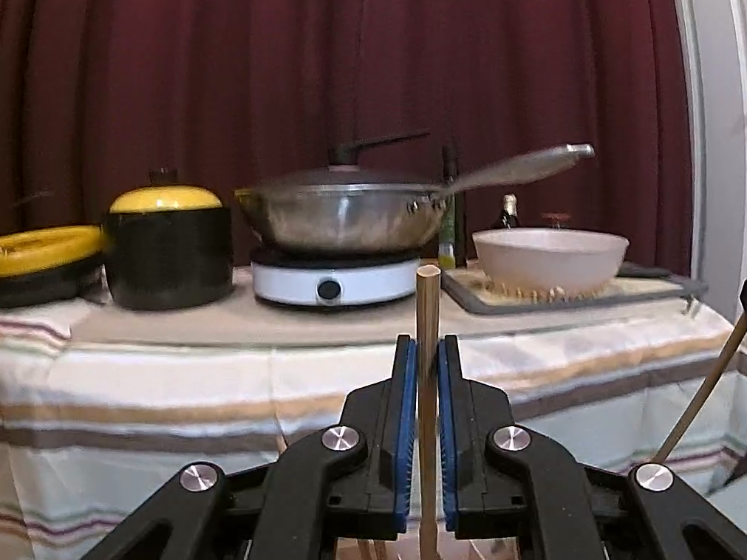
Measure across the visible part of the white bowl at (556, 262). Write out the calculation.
Real size: about 19.9 cm
Opposite edges: (479, 259), (619, 264)
Size in pixels = sqrt((619 - 479)^2 + (264 - 259)^2) = 140 px
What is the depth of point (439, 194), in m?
0.56
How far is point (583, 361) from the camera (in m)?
0.51
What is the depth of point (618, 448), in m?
0.52
